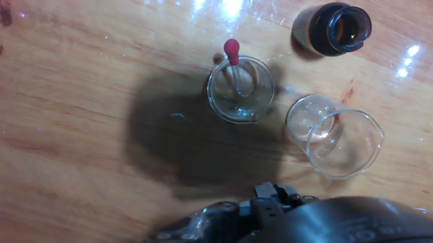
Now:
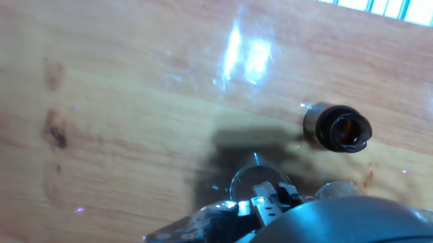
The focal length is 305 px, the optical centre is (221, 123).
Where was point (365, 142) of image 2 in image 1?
[362, 42]
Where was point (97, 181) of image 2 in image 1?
[50, 70]
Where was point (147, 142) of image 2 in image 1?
[112, 29]
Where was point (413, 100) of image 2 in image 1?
[407, 17]
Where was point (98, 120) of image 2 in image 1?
out of view
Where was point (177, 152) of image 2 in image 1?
[147, 46]
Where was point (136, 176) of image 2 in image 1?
[97, 69]
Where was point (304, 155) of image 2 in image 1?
[287, 65]
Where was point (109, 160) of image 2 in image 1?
[64, 46]
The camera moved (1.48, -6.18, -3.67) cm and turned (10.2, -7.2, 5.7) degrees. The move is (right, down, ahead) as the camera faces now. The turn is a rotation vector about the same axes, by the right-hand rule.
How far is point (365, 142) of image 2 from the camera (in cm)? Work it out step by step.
Match in image 1: (362, 42)
Lens distortion: small
Without the rotation = (362, 42) rotated by (-10.2, 7.2, -5.7) degrees = (399, 79)
Parallax in y = 79 - 142 = -63 px
Pixels from centre = 79 - 123 = -44 px
Depth = (focal length × move down - pixels from centre × move ahead) / parallax = (305 × (-6.18) - (-44) × (-3.67)) / (-63) = (-1884.9 - 161.48) / (-63) = -2046.38 / (-63) = 32.5 cm
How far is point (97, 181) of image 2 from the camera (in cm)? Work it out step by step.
Match in image 1: (50, 70)
Lens distortion: small
Without the rotation = (50, 70) rotated by (-10.2, 7.2, -5.7) degrees = (97, 140)
Parallax in y = 140 - 181 = -41 px
Pixels from centre = 140 - 123 = 17 px
Depth = (focal length × move down - pixels from centre × move ahead) / parallax = (305 × (-6.18) - 17 × (-3.67)) / (-41) = (-1884.9 - (-62.39)) / (-41) = -1822.51 / (-41) = 44.5 cm
